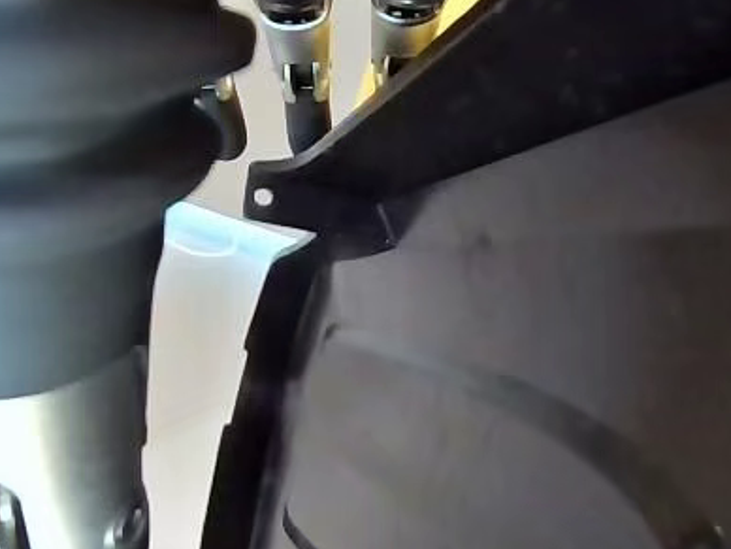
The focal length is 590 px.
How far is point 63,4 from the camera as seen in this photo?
2.16 inches

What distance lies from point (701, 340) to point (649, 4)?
6.7 centimetres

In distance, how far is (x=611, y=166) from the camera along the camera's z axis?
144 mm

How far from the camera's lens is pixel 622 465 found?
13.2cm

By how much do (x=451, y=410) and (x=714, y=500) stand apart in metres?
0.079

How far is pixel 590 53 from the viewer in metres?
0.120

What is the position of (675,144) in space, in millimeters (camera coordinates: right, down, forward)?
(69, -29, 131)

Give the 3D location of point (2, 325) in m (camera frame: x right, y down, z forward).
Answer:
(-0.051, 0.007, 0.086)

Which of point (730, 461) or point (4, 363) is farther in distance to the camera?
point (730, 461)

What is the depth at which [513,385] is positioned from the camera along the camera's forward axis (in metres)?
0.163

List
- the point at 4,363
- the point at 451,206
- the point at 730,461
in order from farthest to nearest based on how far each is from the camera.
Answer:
the point at 451,206 → the point at 730,461 → the point at 4,363

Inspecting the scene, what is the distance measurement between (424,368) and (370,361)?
2.8cm

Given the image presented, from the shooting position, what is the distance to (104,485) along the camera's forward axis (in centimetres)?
15.5

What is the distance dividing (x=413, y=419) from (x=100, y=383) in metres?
0.101

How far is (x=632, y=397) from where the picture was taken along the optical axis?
0.133 metres

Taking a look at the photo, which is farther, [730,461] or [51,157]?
[730,461]

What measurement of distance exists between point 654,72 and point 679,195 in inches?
1.06

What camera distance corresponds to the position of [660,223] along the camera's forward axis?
133 mm

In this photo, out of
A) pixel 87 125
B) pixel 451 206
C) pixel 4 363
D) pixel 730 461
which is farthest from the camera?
pixel 451 206

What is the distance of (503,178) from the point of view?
6.84 inches

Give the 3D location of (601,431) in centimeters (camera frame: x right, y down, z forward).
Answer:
(5.4, 3.6, 13.8)
